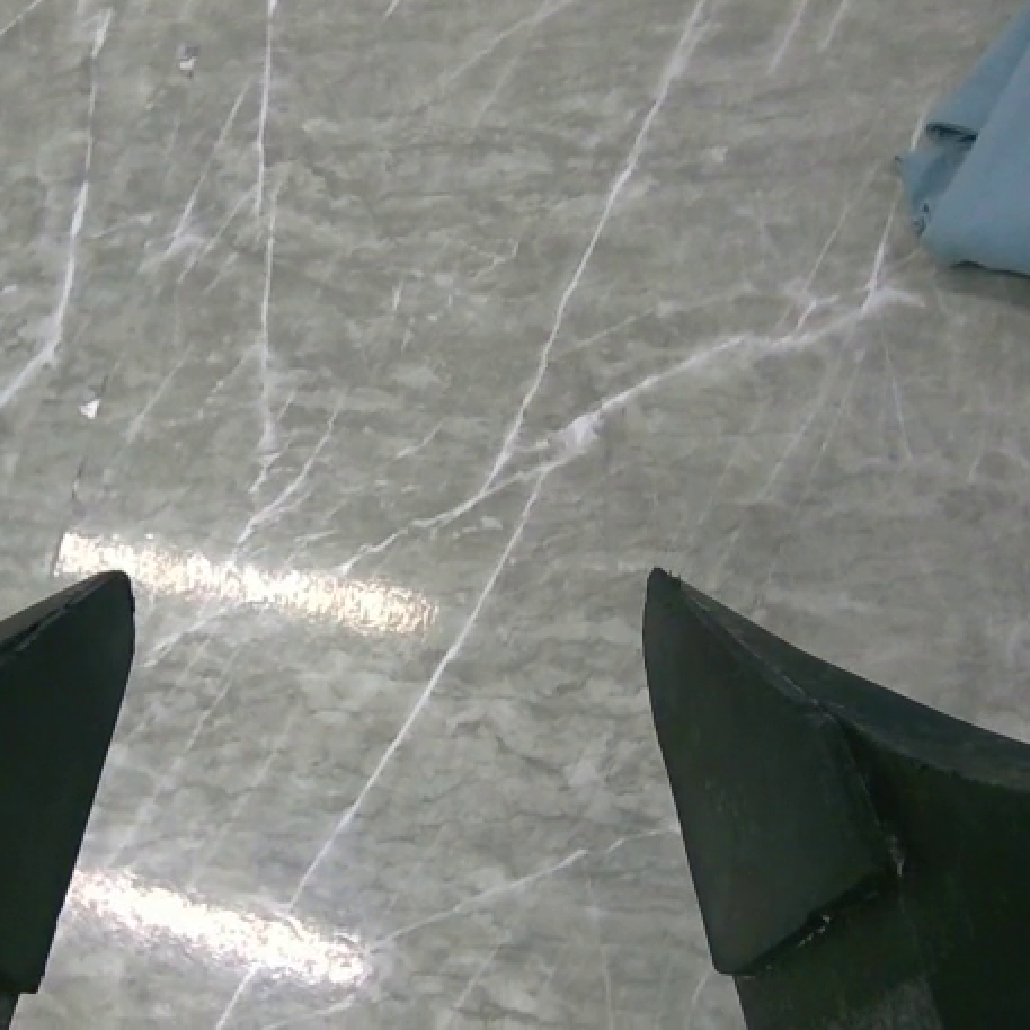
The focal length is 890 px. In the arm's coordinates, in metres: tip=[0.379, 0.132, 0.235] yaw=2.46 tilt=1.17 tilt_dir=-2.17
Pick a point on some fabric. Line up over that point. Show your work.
Fabric: pixel (1010, 174)
Where the gripper would land: (517, 680)
Offset right in the picture ≈ 0.194 m
Offset up in the picture ≈ 0.180 m
Picture right, in the arm's axes = (cos(yaw), sin(yaw)) = (cos(2.46), sin(2.46)) = (-0.777, 0.630)
Picture up, in the arm's axes = (-sin(yaw), cos(yaw)) = (-0.630, -0.777)
Move = offset right × picture right + offset up × picture up = 0.194 × (-0.777, 0.630) + 0.180 × (-0.630, -0.777) = (-0.264, -0.018) m
New position = tip + move = (0.379, 0.132) + (-0.264, -0.018) = (0.115, 0.114) m
Length of the move = √((-0.264)² + (-0.018)²) = 0.265 m
Lined up before the move (within 0.02 m)? 0.265 ≥ 0.02, so no
